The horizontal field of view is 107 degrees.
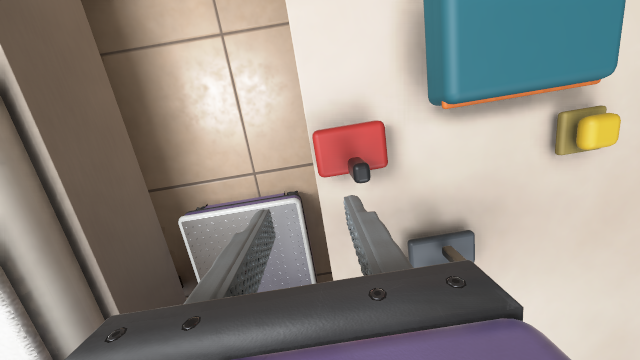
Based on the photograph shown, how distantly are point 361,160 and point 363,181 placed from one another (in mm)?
25

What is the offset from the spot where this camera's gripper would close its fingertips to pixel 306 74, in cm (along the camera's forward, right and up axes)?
(12.7, -0.9, 16.5)

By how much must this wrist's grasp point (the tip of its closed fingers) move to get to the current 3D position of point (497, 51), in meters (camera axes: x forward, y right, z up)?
(0.052, 0.183, 0.155)

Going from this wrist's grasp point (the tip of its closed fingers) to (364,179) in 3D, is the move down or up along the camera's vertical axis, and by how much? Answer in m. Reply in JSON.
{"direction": "up", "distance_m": 0.029}

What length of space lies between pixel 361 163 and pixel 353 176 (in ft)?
0.052

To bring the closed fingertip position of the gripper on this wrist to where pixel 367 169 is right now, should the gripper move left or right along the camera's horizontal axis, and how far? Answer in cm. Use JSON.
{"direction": "right", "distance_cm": 5.7}

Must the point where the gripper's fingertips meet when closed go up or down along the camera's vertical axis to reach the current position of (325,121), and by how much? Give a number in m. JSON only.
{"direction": "up", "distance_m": 0.108}

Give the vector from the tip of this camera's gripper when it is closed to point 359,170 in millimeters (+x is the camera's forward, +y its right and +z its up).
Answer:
(59, 48, 38)

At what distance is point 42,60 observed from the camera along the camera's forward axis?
2.146ft

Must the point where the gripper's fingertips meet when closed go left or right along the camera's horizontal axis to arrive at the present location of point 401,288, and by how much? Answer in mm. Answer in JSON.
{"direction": "right", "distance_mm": 30}

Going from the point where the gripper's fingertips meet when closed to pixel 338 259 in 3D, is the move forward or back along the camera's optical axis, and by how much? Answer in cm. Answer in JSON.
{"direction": "forward", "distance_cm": 19.4}

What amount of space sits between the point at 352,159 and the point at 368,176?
1.36 inches

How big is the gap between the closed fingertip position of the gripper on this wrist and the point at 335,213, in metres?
0.179

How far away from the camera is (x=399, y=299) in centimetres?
6.0

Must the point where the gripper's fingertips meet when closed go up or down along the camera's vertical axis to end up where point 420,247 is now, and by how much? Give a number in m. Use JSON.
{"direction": "down", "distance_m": 0.071}

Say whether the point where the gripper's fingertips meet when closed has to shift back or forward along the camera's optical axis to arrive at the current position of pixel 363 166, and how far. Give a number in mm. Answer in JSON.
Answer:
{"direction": "forward", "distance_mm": 59}

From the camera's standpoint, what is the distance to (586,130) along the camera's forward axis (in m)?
0.303

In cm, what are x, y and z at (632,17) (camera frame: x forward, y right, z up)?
(30.9, 40.3, 21.0)

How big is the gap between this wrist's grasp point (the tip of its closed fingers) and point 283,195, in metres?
0.875

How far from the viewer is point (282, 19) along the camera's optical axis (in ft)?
3.247
